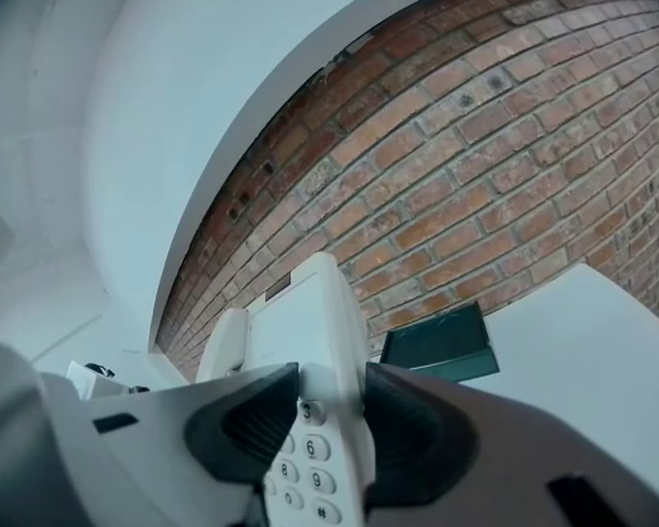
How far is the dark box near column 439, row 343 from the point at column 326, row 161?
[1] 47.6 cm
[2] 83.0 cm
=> [1] 47.6 cm
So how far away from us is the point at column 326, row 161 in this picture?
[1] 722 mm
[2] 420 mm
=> [2] 420 mm
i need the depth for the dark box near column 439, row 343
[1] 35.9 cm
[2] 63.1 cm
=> [1] 35.9 cm
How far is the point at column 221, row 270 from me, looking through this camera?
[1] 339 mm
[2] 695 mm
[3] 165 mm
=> [2] 695 mm
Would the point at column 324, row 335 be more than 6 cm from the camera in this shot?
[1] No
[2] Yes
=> [2] Yes
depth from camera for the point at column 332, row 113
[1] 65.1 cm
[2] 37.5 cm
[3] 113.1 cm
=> [2] 37.5 cm
